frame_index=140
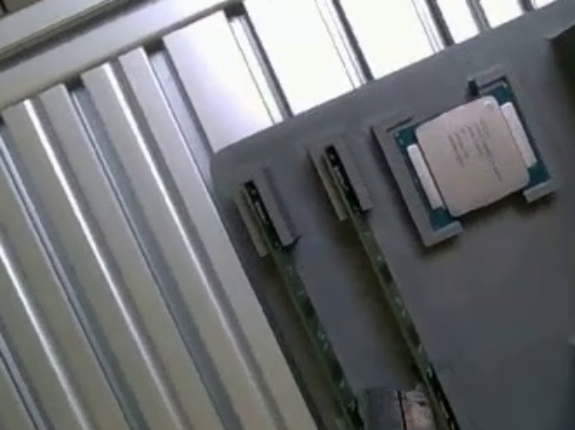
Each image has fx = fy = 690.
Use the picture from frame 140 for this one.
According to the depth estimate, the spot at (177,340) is 320 millimetres from the camera.
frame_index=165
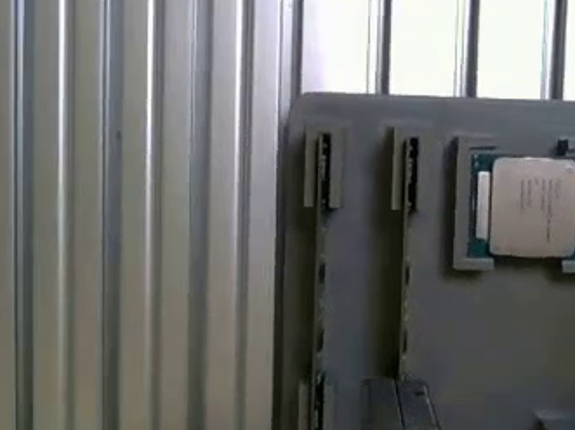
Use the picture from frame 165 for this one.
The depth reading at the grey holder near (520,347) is 302 millimetres.
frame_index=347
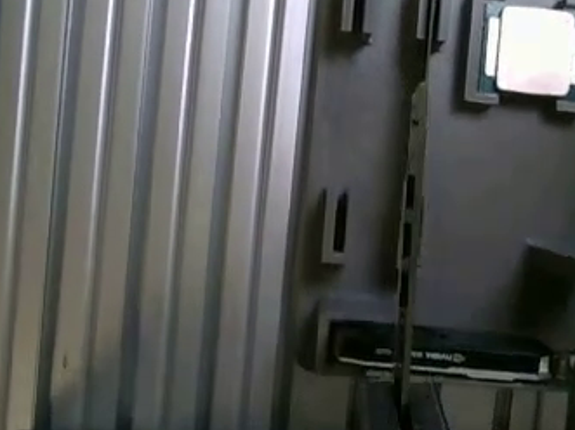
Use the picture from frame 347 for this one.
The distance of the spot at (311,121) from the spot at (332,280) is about 82 millimetres.
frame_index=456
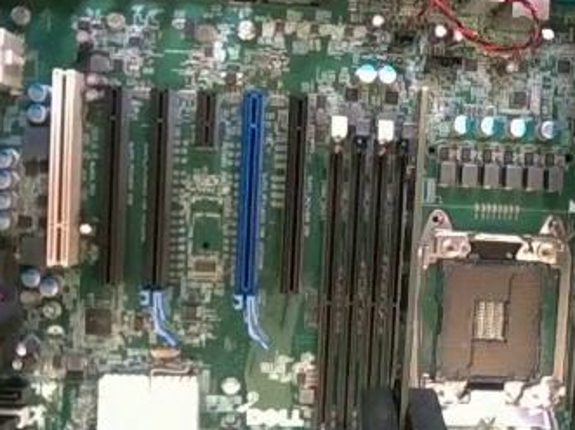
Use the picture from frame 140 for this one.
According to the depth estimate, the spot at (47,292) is 325 millimetres from the camera.
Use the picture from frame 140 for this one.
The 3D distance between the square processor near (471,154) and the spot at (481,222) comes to 34 millimetres.
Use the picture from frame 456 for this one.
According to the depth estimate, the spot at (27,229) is 324 millimetres from the camera.
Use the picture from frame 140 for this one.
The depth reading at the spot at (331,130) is 303 millimetres.
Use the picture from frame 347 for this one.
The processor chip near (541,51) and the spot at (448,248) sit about 109 millimetres from each other.
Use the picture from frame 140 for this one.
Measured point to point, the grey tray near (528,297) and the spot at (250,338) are 127 millimetres apart.
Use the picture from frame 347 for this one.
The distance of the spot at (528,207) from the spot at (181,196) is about 179 millimetres.
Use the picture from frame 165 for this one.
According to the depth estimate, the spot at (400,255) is 304 millimetres from the camera.
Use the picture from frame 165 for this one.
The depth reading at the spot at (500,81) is 304 millimetres.
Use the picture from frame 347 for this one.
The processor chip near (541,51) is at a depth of 329 millimetres.
